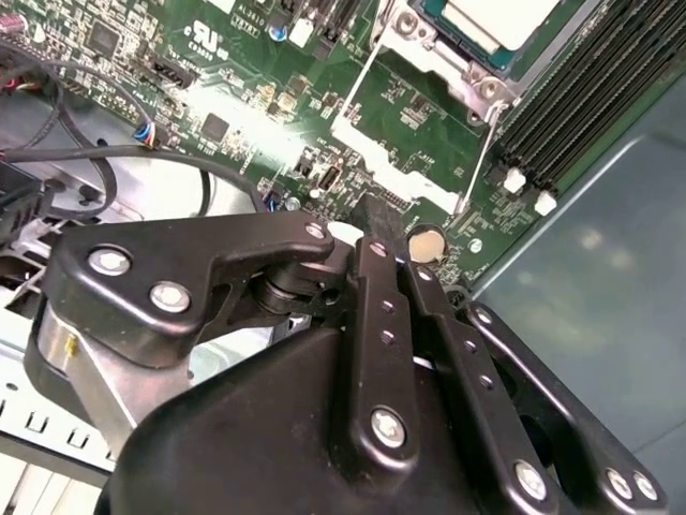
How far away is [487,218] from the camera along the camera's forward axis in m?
0.22

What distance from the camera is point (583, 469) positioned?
8.5 centimetres

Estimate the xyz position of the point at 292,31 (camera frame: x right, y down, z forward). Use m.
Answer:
(-0.019, -0.088, 0.167)

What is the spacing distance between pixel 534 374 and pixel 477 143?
13.1 cm

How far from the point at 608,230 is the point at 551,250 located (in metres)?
0.03

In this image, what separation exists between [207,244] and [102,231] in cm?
2.0

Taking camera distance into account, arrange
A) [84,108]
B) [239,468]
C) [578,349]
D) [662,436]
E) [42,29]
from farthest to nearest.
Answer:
[84,108], [42,29], [578,349], [662,436], [239,468]

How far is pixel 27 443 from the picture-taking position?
19.7 cm

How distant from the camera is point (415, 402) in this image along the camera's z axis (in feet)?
0.23

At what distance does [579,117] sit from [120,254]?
0.20 meters

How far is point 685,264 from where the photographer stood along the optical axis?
14.5cm

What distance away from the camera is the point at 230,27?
0.599 feet

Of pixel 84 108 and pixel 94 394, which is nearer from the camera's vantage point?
pixel 94 394

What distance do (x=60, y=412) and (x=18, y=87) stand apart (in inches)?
5.87

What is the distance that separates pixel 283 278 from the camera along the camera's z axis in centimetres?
10.8

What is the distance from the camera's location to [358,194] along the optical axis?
8.66 inches

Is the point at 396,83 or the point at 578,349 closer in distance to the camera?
the point at 578,349

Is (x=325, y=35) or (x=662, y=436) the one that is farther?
(x=325, y=35)

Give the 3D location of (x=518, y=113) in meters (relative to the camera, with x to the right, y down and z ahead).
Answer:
(0.082, -0.066, 0.196)

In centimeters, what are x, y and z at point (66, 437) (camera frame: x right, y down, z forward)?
(-12.7, 8.4, 19.5)

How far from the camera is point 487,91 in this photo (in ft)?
0.61

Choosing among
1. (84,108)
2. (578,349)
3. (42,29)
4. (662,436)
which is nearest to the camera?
(662,436)

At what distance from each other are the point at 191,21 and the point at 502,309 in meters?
0.20
